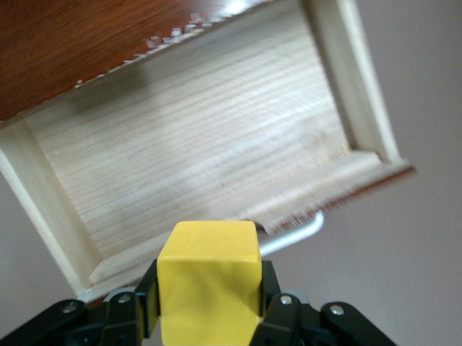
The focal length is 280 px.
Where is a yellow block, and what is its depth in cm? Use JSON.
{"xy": [209, 261], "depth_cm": 12.8}
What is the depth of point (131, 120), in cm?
28.8
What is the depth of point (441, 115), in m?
0.39
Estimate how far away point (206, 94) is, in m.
0.29
